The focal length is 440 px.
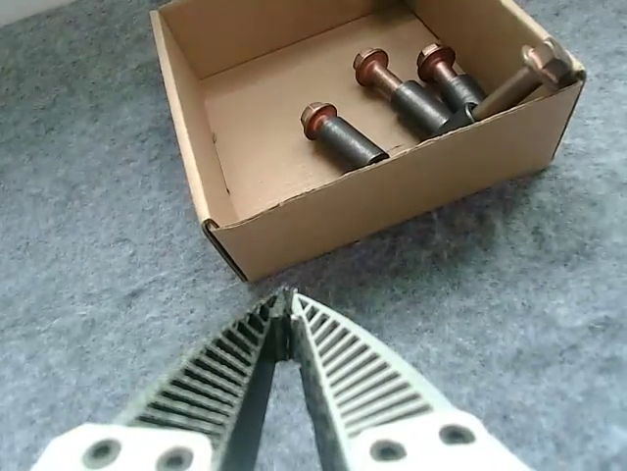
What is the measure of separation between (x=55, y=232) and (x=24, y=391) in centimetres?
8.6

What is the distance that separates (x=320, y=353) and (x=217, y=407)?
0.026m

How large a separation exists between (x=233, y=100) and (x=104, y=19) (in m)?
0.171

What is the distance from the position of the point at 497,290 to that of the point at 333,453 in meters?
0.118

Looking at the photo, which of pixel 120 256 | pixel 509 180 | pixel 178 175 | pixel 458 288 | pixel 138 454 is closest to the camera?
pixel 138 454

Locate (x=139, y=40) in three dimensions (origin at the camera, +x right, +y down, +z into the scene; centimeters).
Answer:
(-12.8, -14.3, 32.5)

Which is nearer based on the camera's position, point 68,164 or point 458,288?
point 458,288

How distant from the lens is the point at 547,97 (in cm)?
16.1

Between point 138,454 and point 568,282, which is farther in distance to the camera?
point 568,282

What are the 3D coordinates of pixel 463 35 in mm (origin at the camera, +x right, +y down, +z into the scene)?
(77, -103, 229)

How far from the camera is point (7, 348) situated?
21.3 cm

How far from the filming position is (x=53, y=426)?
0.188 metres

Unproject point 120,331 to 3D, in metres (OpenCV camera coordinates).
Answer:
(-0.089, 0.044, 0.204)

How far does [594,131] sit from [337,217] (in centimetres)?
12.8

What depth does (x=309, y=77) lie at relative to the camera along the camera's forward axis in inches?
10.34

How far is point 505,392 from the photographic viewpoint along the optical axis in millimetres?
159

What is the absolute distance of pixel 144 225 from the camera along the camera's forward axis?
0.234 m

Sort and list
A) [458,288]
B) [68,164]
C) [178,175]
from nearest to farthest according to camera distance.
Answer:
[458,288], [178,175], [68,164]

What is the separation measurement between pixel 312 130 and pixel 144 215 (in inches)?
3.95

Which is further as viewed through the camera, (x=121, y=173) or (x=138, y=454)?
(x=121, y=173)

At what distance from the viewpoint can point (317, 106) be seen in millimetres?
222

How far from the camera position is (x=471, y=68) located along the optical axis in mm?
233

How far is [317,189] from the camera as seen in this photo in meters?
0.160
